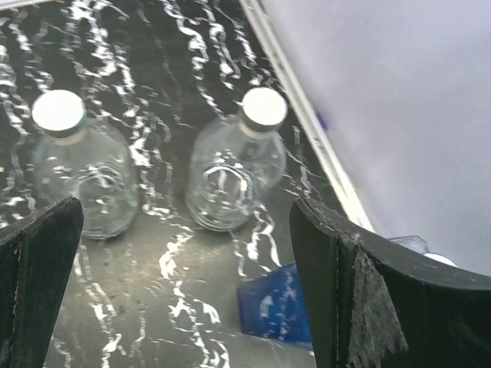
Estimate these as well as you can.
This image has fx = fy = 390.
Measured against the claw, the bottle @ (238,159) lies right.
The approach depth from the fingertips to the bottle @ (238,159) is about 13.5 centimeters.
